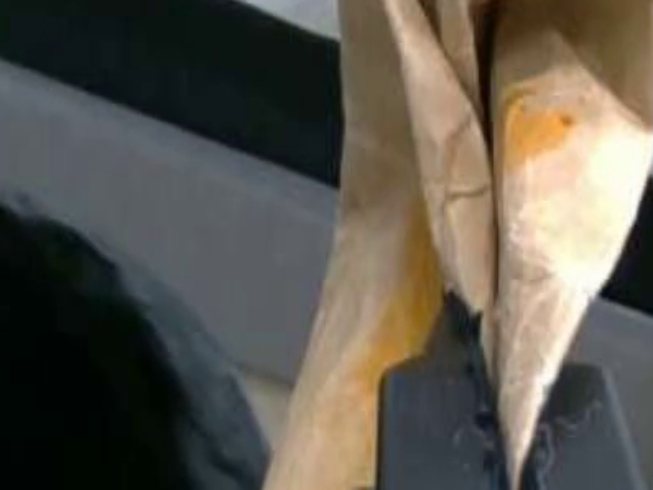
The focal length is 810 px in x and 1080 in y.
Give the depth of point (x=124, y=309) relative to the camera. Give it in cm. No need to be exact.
29 cm

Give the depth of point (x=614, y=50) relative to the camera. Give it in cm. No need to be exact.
14 cm

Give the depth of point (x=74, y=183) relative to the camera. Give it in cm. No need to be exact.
76 cm

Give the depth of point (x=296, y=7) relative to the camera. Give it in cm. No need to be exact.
68 cm

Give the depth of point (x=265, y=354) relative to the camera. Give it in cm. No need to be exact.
87 cm

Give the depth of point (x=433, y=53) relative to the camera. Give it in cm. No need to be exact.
14 cm

